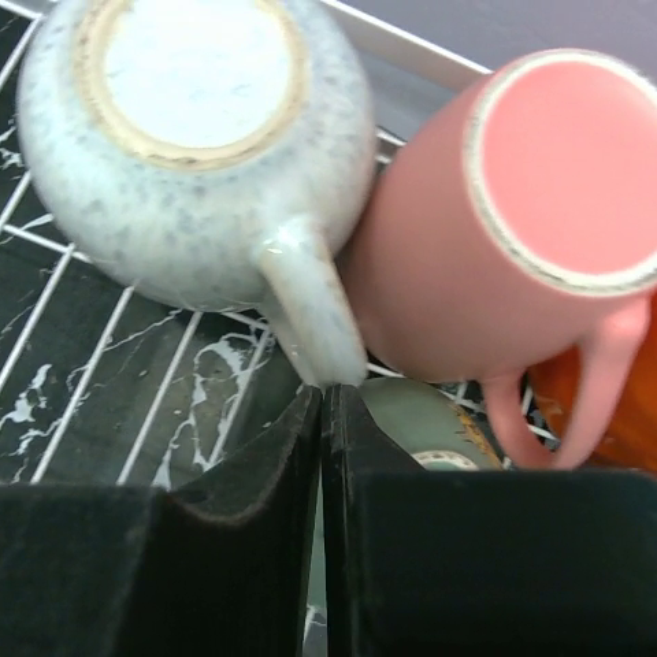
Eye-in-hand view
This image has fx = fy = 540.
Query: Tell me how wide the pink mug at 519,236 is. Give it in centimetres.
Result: 7.2 centimetres
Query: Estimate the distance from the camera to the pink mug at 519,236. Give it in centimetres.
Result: 11.1 centimetres
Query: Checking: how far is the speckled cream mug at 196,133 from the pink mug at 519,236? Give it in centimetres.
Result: 7.3 centimetres
